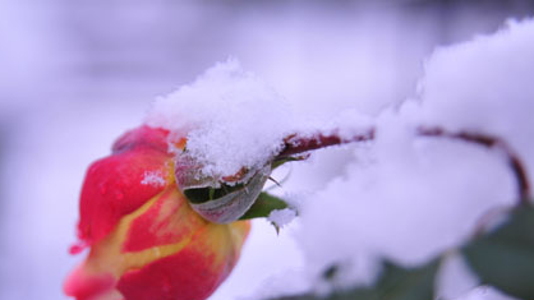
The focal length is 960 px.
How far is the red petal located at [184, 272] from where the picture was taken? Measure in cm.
18.0

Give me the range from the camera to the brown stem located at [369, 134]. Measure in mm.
151

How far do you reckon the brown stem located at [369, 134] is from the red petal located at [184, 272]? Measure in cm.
4.7

